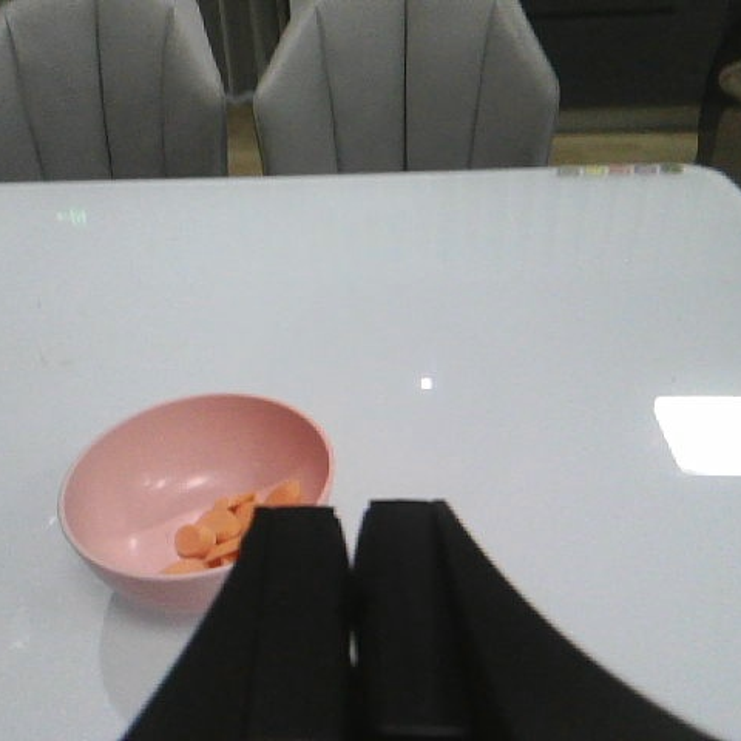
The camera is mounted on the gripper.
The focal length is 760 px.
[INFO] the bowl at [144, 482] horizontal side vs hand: Left
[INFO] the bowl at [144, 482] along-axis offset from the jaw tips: 25.8cm
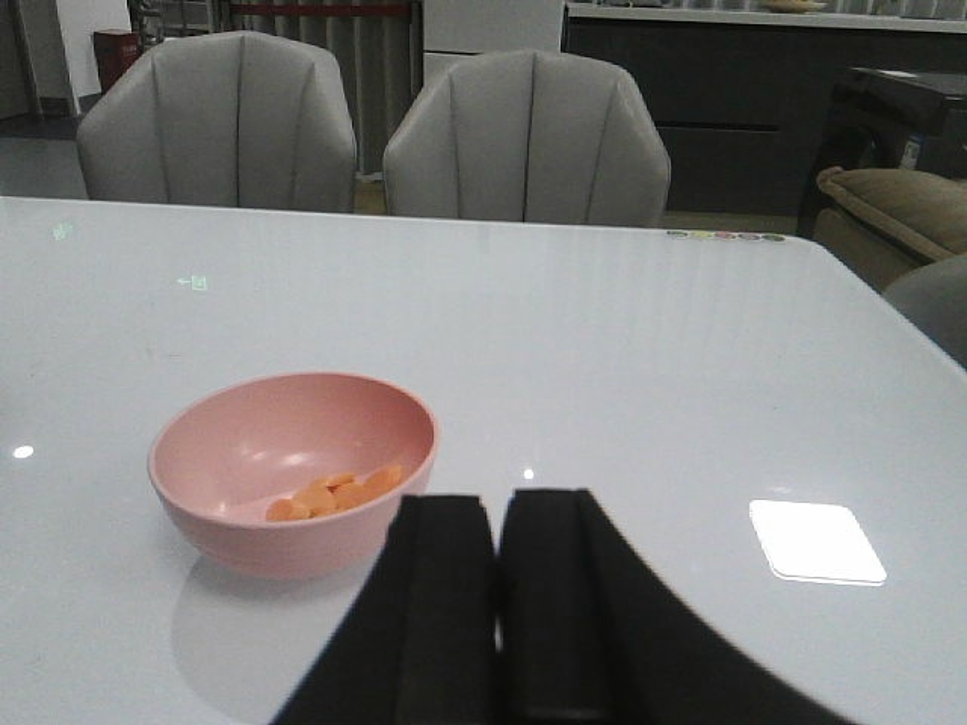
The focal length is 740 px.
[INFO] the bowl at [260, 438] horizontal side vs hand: Left
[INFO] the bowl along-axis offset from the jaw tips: 24.0cm
